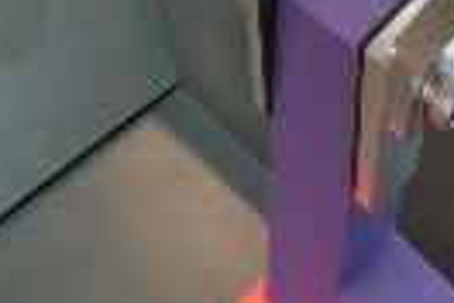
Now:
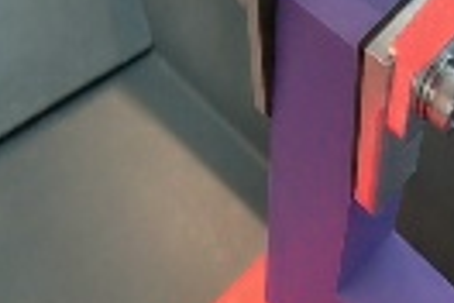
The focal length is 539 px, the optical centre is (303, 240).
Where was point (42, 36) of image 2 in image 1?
[93, 82]
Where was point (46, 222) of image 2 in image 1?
[106, 235]
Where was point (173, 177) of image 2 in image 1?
[202, 194]
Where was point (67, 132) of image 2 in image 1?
[115, 160]
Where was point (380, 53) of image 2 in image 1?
moved
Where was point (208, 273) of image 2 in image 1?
[233, 271]
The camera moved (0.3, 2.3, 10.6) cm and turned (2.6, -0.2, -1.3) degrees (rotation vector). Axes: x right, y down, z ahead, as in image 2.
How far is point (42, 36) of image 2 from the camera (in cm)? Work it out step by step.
Same point in image 1: (93, 82)
Lens distortion: small, but non-square pixels can throw off triangulation
Depth by eye ~ 40.3 cm
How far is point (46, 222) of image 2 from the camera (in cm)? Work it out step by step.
Same point in image 1: (106, 235)
Lens distortion: small
Corrected for the turn = (106, 235) rotated by (-2.6, 0.2, 1.3) degrees = (108, 255)
Disparity in x = 108 - 46 = 62 px
Pixels from centre = 108 - 303 = -195 px
Depth = (focal length * move right - pixels from centre * move ahead) / disparity = (539 * 0.3 - (-195) * 10.6) / 62 = (161.7 - (-2067)) / 62 = 2228.7 / 62 = 35.9 cm
